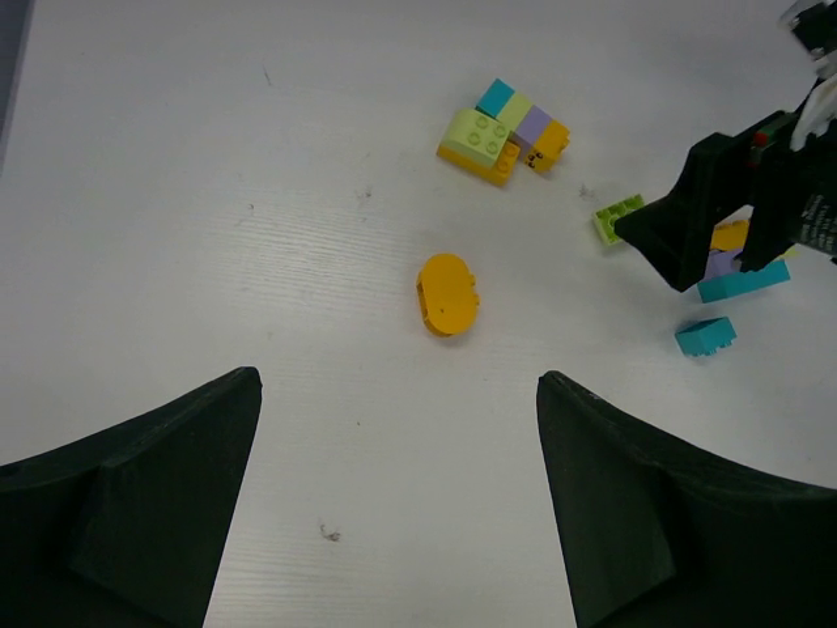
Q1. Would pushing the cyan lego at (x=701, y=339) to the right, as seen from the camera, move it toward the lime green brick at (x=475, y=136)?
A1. no

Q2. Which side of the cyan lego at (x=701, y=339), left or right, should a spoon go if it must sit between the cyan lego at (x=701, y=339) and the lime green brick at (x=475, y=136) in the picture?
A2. left

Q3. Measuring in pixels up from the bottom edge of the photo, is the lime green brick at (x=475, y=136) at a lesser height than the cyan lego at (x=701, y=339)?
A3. no

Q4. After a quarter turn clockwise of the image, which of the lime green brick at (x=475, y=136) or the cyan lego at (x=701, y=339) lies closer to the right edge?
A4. the lime green brick

